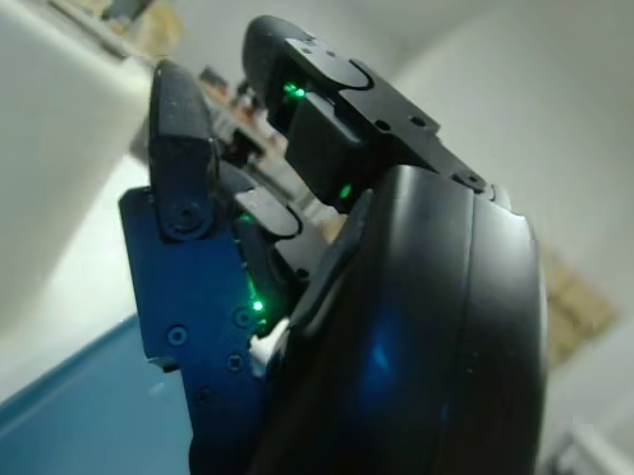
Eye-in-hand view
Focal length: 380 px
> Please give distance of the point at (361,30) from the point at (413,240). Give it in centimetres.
411.2 cm
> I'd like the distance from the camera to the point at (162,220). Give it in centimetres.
7.4 cm
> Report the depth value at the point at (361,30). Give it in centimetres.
368.8 cm
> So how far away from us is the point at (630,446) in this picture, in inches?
120.8 in
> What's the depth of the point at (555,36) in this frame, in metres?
3.177 m
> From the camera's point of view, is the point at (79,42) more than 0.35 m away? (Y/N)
N
